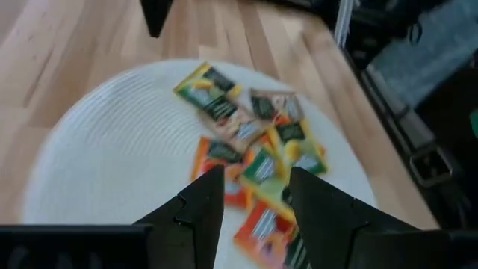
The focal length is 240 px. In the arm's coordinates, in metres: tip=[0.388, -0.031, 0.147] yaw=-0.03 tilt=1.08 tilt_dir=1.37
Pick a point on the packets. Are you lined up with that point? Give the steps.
Packets: pixel (246, 134)
Where the gripper would land if lowered vertically: (207, 255)
Offset right in the image ≈ 0.035 m
Offset up in the image ≈ 0.136 m
Image right, in the arm's axes = (cos(yaw), sin(yaw)) = (cos(-0.03), sin(-0.03)) = (1.000, -0.030)
Image up, in the arm's axes = (-sin(yaw), cos(yaw)) = (0.030, 1.000)
Move = offset right × image right + offset up × image up = 0.035 × (1.000, -0.030) + 0.136 × (0.030, 1.000) = (0.039, 0.135) m
Goal = tip + move = (0.388, -0.031) + (0.039, 0.135) = (0.427, 0.104) m
Length of the move = √(0.039² + 0.135²) = 0.141 m
Lined up (within 0.02 m)? 0.141 ≥ 0.02, so no
